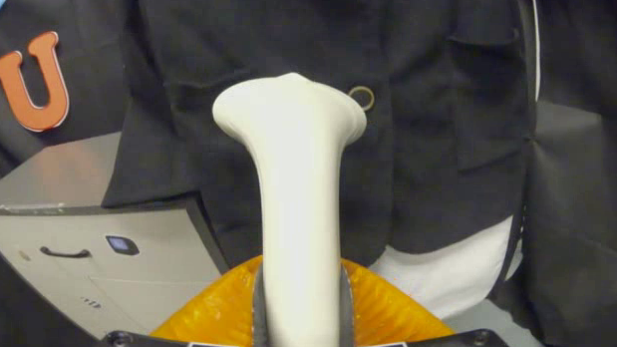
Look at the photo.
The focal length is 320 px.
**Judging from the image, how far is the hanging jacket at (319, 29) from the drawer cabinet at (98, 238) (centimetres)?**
~39.7 centimeters

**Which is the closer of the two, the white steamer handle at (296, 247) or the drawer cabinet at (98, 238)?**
the white steamer handle

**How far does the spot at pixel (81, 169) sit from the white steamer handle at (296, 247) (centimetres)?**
~47.2 centimeters

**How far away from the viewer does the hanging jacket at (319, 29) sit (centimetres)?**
~24.6 centimeters

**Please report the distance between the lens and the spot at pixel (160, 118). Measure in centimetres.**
~34.1 centimeters

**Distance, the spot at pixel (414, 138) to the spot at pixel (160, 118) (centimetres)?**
~27.8 centimeters

